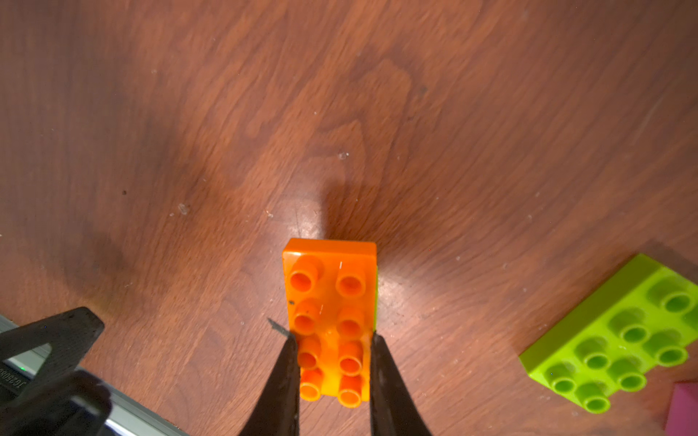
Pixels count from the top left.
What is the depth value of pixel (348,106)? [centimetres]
9.2 centimetres, roughly.

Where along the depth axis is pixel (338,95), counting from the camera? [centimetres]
Looks like 9.1 centimetres.

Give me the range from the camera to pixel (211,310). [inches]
Somewhere near 5.4 inches.

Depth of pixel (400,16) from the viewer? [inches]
About 3.2 inches.

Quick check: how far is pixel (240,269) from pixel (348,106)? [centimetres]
Around 8.9 centimetres, point to point.

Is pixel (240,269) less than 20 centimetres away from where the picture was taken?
Yep.

